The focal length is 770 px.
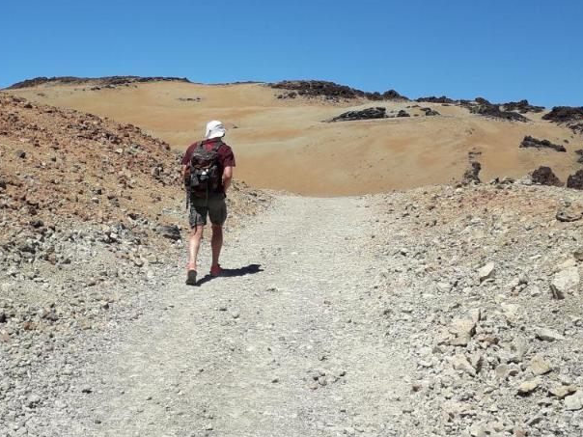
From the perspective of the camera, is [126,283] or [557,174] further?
[557,174]

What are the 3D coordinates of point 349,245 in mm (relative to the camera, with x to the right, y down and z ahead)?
(1114, 505, 15307)

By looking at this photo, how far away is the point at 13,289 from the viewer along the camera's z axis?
9.38 meters

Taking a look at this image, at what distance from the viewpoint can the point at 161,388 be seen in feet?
23.9

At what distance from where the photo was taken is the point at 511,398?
669cm

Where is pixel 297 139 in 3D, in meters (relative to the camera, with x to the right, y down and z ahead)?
(0.34, -4.66, 45.10)

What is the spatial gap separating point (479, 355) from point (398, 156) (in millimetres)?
30408

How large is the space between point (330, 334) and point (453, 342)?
4.89 feet

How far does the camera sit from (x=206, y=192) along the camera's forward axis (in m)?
11.4

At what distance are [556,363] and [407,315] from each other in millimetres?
2801

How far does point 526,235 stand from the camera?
437 inches

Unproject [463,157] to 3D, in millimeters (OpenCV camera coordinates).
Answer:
(7804, -2833, 35920)

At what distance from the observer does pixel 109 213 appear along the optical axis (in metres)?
14.1

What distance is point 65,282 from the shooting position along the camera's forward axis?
33.8 feet

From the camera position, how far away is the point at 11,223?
1144cm

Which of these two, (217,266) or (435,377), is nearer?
(435,377)

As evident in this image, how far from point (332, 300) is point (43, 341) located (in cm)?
400

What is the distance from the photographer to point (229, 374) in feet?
25.0

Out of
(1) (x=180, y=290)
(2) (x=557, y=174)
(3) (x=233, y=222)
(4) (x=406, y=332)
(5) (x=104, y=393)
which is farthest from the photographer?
(2) (x=557, y=174)

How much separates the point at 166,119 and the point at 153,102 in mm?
10178

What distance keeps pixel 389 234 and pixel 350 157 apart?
76.7ft

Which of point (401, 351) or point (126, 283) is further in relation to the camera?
point (126, 283)

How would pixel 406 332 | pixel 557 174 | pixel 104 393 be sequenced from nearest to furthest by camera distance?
pixel 104 393 → pixel 406 332 → pixel 557 174
